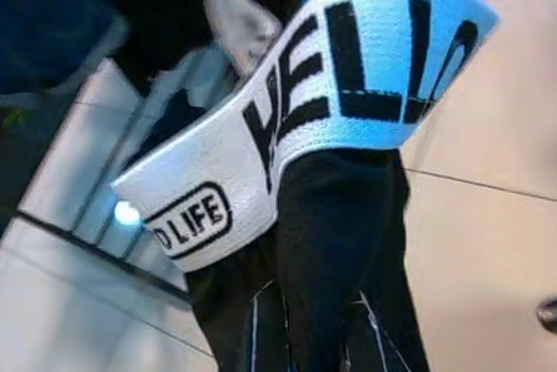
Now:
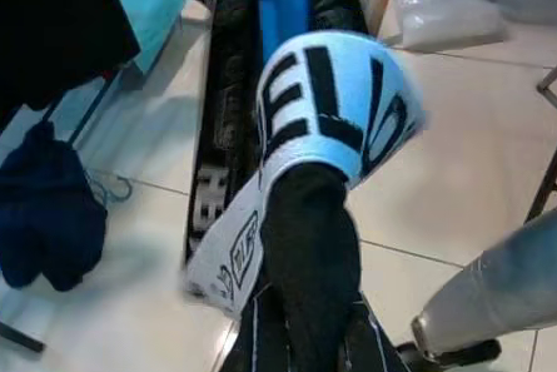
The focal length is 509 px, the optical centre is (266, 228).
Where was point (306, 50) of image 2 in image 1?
moved
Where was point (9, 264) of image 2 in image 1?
hidden
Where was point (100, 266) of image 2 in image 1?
hidden
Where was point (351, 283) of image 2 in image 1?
on the gripper
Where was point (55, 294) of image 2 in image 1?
hidden
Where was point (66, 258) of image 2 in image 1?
hidden
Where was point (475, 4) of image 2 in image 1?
out of view
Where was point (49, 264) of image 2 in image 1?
hidden
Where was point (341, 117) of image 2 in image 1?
moved
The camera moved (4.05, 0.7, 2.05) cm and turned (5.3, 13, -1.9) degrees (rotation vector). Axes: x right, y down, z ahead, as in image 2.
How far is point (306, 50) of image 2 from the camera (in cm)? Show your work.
Match in image 1: it moved, so can't triangulate
Depth: about 11.6 cm
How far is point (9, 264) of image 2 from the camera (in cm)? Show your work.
Match in image 1: hidden, so can't triangulate
Depth: about 107.0 cm
